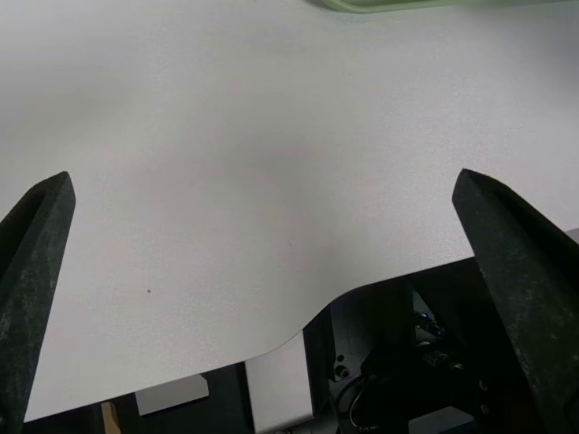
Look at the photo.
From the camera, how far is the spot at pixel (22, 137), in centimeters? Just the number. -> 20.6
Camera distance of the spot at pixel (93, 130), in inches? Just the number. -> 8.5
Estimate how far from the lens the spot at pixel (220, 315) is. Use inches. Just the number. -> 10.3
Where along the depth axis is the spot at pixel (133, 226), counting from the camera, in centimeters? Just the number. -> 23.4
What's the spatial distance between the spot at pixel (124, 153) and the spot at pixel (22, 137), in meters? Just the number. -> 0.044
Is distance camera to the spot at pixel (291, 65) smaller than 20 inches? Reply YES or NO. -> YES
